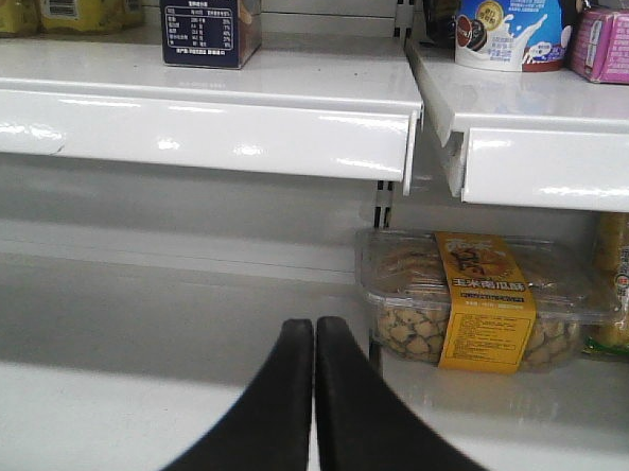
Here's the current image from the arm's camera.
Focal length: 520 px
1. At what distance from the camera does point <586, 302> appear?
Its depth is about 18.7 inches.
2. Which is further off, point <166, 339> or point <229, 399>?
Farther: point <166, 339>
3. Estimate how far point <229, 399> lies from point <397, 123> in the physical scene.
Approximately 13.4 inches.
4. Depth reading at point <54, 249>?
Looks like 27.3 inches.
